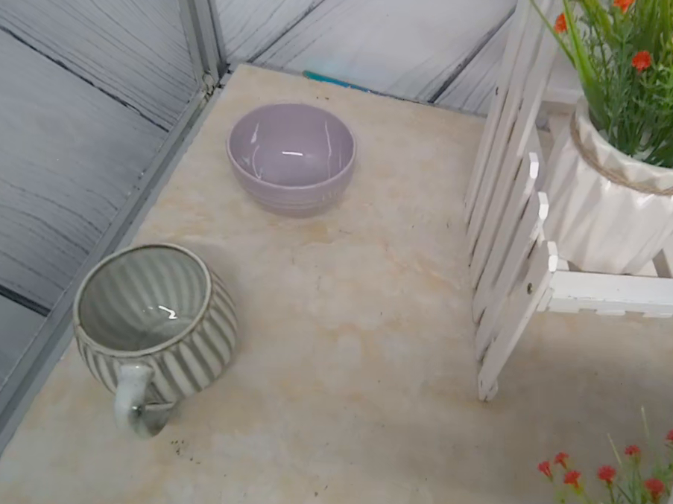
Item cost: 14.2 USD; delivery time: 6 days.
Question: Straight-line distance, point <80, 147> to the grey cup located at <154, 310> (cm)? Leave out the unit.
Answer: 17.1

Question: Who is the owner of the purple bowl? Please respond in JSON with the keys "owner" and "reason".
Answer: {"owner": null, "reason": "The photo does not show who owns the bowl, so this cannot be determined."}

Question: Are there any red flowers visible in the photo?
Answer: Yes, red flowers are visible in the photo.

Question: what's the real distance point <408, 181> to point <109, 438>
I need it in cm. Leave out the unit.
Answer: 34.3

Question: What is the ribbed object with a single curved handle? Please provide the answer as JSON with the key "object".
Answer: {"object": "mug"}

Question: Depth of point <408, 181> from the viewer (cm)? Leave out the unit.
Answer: 53.5

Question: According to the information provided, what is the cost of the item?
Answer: 14.2 USD

